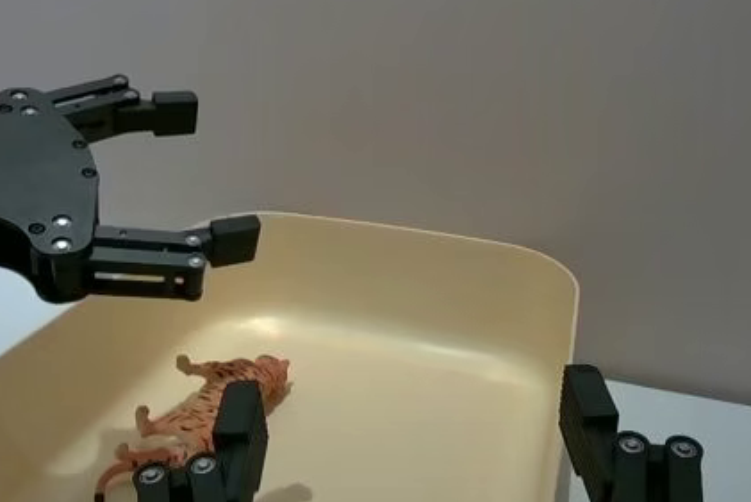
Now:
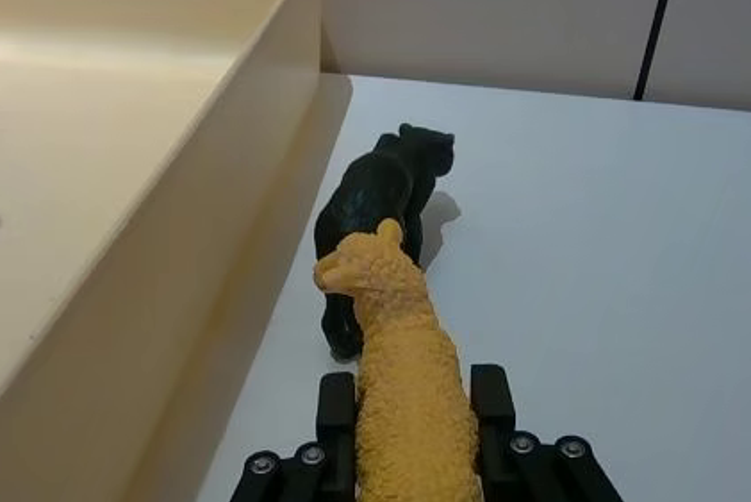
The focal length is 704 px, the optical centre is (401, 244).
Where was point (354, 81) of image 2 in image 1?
hidden
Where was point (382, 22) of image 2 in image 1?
[602, 331]
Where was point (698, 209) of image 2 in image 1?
out of view
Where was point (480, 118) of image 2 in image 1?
[694, 428]
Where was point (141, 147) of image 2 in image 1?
[413, 432]
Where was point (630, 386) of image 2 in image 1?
out of view
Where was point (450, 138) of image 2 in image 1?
hidden
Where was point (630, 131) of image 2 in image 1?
out of view
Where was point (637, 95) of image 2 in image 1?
out of view
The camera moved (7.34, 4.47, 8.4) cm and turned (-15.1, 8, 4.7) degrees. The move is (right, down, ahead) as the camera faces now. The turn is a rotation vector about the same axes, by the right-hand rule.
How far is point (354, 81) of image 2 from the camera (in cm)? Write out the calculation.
Match in image 1: hidden, so can't triangulate
Estimated depth ≈ 36.6 cm
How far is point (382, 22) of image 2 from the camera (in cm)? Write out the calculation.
Match in image 1: (602, 331)
Lens distortion: small
With the camera's turn undone = (602, 331) rotated by (15.1, -8, -4.7) degrees = (498, 132)
Disparity in x = 498 − 382 = 116 px
Pixels from centre = 498 − 401 = 97 px
Depth = (focal length × move right − pixels from centre × move ahead) / disparity = (704 × 7.34 − 97 × 8.4) / 116 = (5167.36 − 814.8) / 116 = 4352.56 / 116 = 37.5 cm
